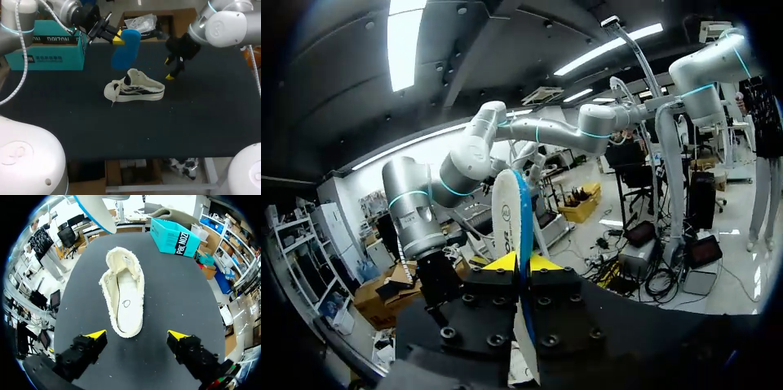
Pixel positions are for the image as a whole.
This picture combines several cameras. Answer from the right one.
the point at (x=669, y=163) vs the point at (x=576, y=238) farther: The point at (x=576, y=238)
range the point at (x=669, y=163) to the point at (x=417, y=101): 15.1ft
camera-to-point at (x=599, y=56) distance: 10.5ft
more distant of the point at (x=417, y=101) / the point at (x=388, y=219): The point at (x=417, y=101)
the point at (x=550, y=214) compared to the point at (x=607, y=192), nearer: The point at (x=550, y=214)
